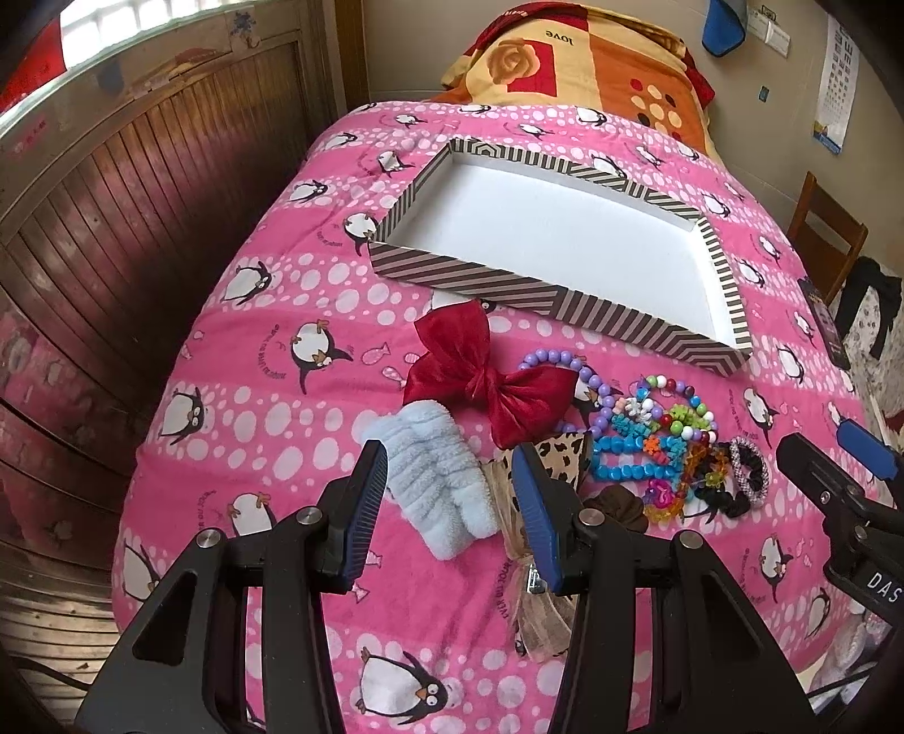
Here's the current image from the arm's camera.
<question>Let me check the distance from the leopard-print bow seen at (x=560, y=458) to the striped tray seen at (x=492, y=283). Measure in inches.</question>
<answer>5.2 in.</answer>
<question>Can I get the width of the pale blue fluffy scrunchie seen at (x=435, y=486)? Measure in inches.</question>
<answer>1.8 in.</answer>
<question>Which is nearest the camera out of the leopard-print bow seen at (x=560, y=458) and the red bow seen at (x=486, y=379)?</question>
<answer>The leopard-print bow.</answer>
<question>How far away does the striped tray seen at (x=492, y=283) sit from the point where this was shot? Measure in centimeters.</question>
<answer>24.4 cm.</answer>
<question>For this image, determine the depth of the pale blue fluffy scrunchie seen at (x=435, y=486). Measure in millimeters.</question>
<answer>162 mm.</answer>
